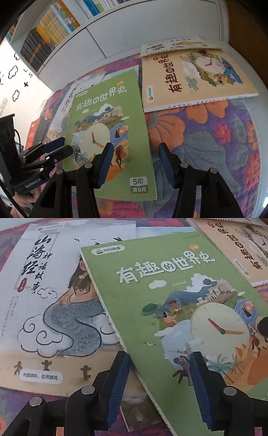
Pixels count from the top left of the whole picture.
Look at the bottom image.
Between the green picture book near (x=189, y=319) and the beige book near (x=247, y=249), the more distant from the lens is the beige book.
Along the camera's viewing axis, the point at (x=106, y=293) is fifteen centimetres out.
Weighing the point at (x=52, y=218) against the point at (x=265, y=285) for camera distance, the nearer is the point at (x=265, y=285).
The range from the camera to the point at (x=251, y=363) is thirteen centimetres.
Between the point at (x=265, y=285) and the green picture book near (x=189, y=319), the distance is fifteen centimetres.
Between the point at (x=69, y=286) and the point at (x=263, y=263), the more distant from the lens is the point at (x=263, y=263).
